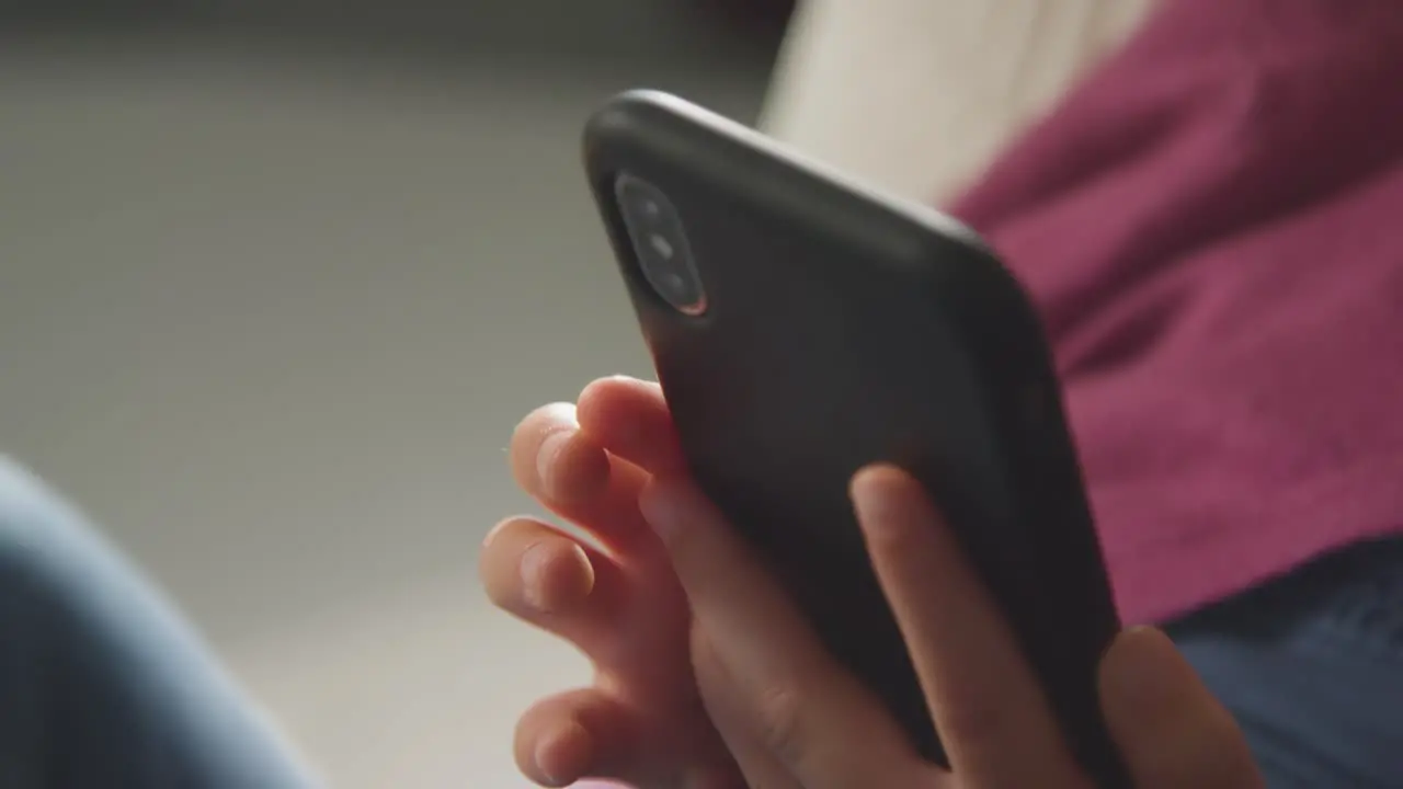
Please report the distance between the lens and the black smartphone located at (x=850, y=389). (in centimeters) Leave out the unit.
31.0
